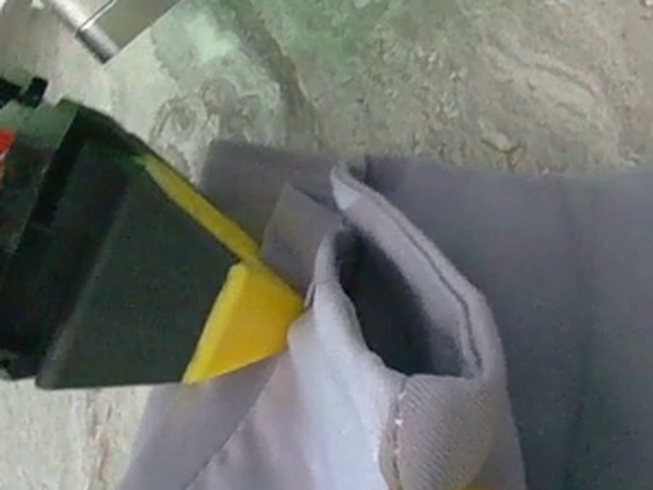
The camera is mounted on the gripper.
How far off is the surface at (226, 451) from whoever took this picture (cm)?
25.2 centimetres

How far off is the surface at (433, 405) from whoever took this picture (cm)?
8.8 centimetres

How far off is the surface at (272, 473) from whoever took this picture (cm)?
24.0 centimetres

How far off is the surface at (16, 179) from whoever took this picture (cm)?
18.5 centimetres

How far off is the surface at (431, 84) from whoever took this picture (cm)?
25.2 centimetres

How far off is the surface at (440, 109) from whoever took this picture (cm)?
24.8 centimetres

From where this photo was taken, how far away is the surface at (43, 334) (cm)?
22.3 centimetres

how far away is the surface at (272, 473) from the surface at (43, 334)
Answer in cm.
7.1 centimetres

